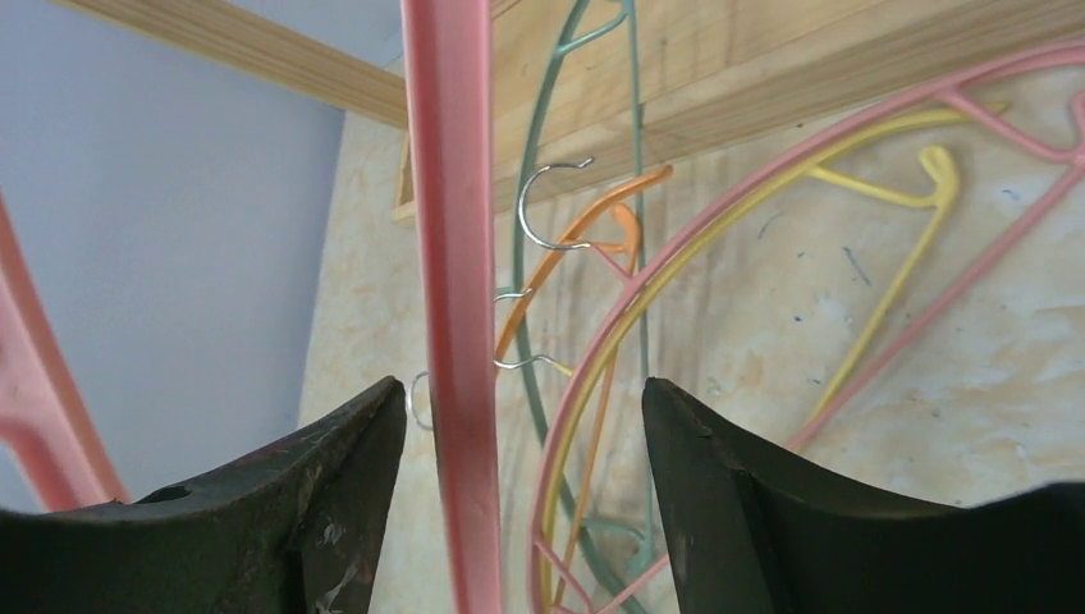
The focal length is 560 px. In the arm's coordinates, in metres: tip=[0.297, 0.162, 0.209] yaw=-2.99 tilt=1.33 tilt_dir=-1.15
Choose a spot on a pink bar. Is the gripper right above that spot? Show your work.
Pink bar: at (449, 143)
Going straight down, the gripper lands at: (823, 442)
Error right in the image ≈ 0.036 m (as if seen from straight overhead; perspective puts the point's pixel left of the landing spot)
Error up in the image ≈ 0.032 m
Image right, in the arm's axes = (cos(yaw), sin(yaw)) = (cos(-2.99), sin(-2.99)) = (-0.989, -0.151)
Image up, in the arm's axes = (-sin(yaw), cos(yaw)) = (0.151, -0.989)
Move = error right × image right + error up × image up = 0.036 × (-0.989, -0.151) + 0.032 × (0.151, -0.989) = (-0.031, -0.037) m
Goal = tip + move = (0.297, 0.162) + (-0.031, -0.037) = (0.266, 0.125) m
Length of the move = √((-0.031)² + (-0.037)²) = 0.048 m
Lined up (within 0.02 m)? 0.048 ≥ 0.02, so no
